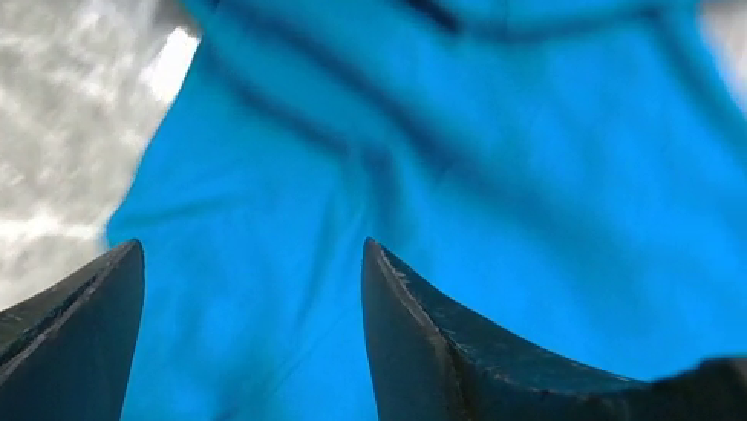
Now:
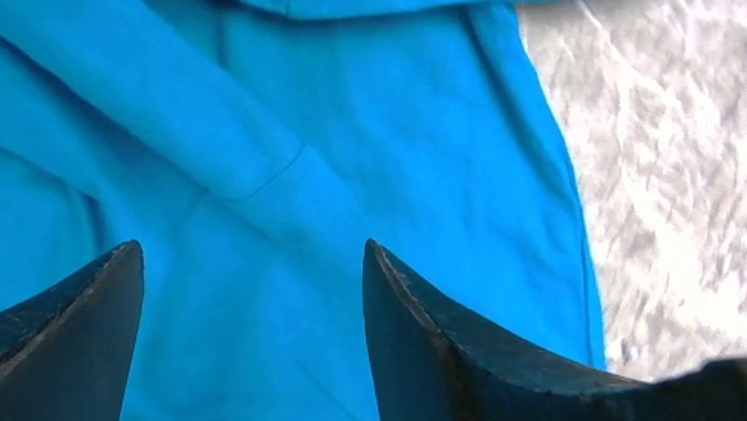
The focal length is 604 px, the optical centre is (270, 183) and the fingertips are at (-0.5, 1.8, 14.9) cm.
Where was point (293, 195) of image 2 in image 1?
[522, 165]
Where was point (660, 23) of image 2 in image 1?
out of view
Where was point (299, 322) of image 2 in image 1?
[531, 274]
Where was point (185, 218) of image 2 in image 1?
[433, 186]
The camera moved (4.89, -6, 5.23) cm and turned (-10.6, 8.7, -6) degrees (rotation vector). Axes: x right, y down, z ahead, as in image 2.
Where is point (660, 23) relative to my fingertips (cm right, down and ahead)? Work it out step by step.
Match in image 1: out of view, so can't triangulate
Depth ≈ 24.2 cm
Right of the camera ≈ 15.8 cm
Down from the camera ≈ -6.5 cm
Offset = (right, down, depth) - fingertips = (15.8, -6.5, 24.2) - (-0.5, 1.8, 14.9) = (16.3, -8.3, 9.3) cm
Between the fingers? no
